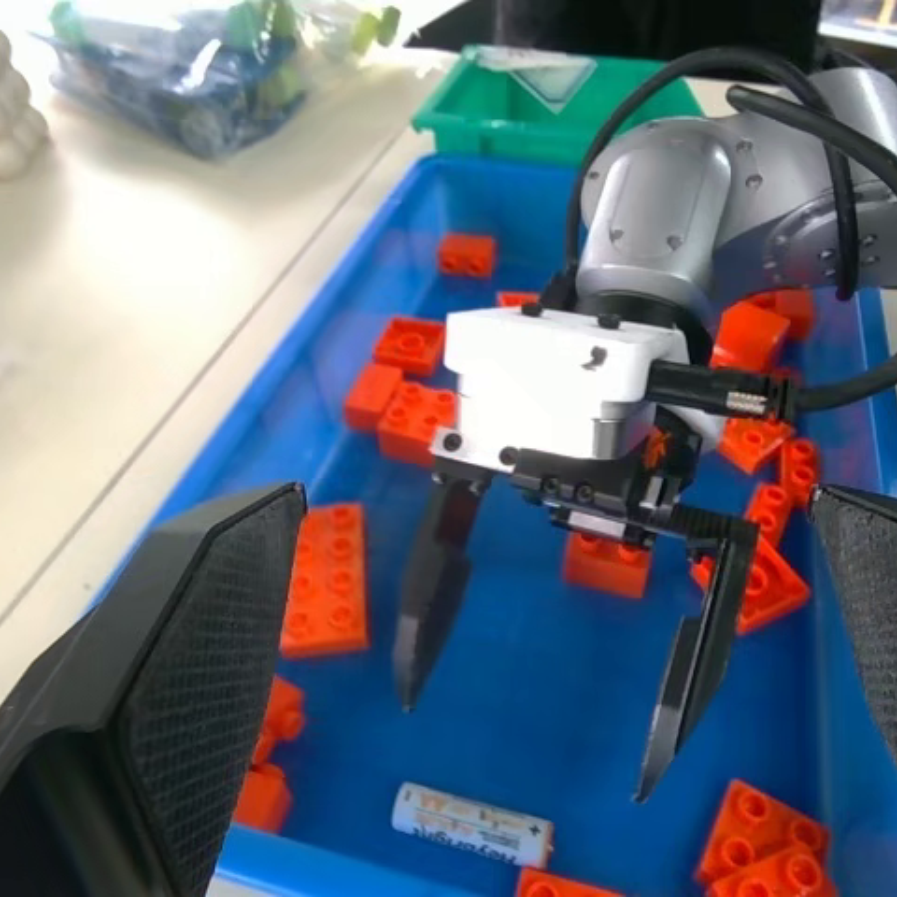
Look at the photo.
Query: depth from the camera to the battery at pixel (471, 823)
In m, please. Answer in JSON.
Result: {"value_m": 0.220}
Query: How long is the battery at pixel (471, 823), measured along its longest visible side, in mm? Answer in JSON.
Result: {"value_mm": 49}
